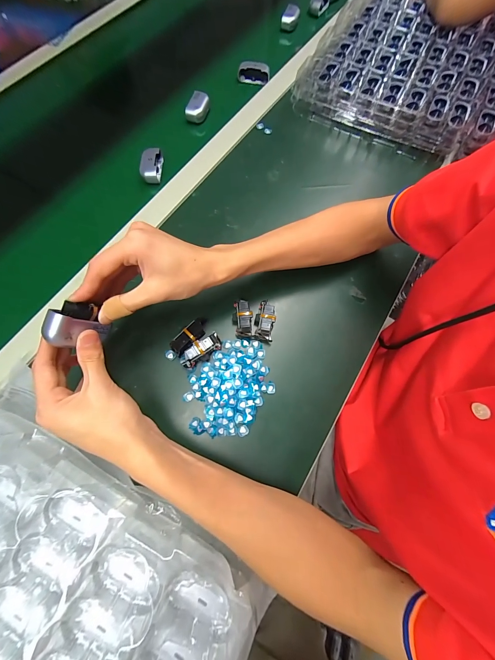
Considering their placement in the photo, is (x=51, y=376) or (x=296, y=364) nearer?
(x=51, y=376)

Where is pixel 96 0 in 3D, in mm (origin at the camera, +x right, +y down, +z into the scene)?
(-356, -774, 577)

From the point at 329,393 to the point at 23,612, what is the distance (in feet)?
1.118

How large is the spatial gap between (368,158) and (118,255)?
47.3 cm

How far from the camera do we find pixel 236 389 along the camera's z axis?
31.7 centimetres

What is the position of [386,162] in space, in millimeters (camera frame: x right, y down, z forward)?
(244, -298, 461)

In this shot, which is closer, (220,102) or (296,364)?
(296,364)

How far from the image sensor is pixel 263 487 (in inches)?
10.71

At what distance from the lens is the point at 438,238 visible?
26.1 cm

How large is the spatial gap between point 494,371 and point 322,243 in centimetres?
20.0

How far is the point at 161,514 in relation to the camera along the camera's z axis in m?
0.262

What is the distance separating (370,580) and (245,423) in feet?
0.538

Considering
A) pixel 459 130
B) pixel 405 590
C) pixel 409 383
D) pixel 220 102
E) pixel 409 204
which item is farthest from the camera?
pixel 220 102

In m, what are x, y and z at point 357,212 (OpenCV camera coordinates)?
(0.131, -0.142, 0.314)

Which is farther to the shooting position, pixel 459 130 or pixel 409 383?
pixel 459 130

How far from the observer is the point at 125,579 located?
0.242 meters

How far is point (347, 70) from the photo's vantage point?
444 millimetres

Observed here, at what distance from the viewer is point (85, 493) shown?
0.258 m

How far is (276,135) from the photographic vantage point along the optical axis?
18.15 inches

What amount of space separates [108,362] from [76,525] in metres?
0.157

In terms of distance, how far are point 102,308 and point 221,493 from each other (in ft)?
0.654

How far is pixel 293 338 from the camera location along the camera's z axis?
13.91 inches

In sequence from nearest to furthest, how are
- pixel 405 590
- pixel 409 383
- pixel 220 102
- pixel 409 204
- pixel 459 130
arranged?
pixel 405 590 < pixel 409 204 < pixel 409 383 < pixel 459 130 < pixel 220 102
